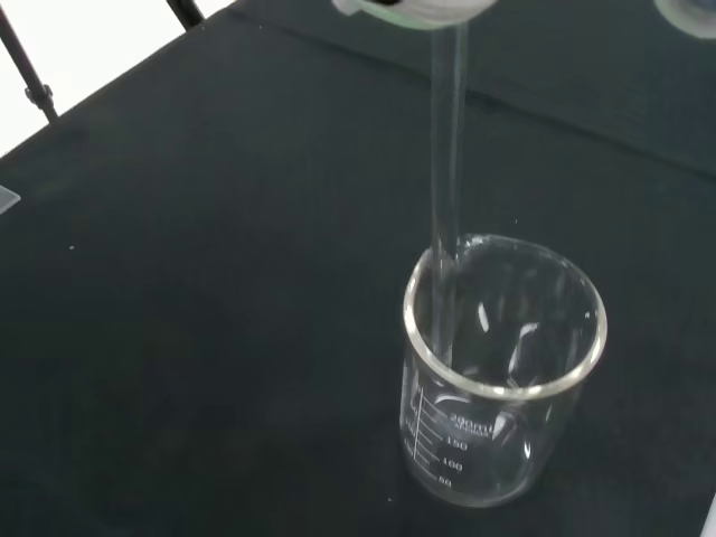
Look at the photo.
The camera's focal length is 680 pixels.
point 229,278 distance from viewpoint	36 centimetres.
camera proximity point 64,434 vs point 395,238	Point 64,434.
point 365,432 depth	30 centimetres.
point 503,214 compared to point 322,344, nearer	Point 322,344.
point 43,311 depth estimate	35 centimetres.
straight-line distance point 322,344 to point 503,214	14 centimetres.
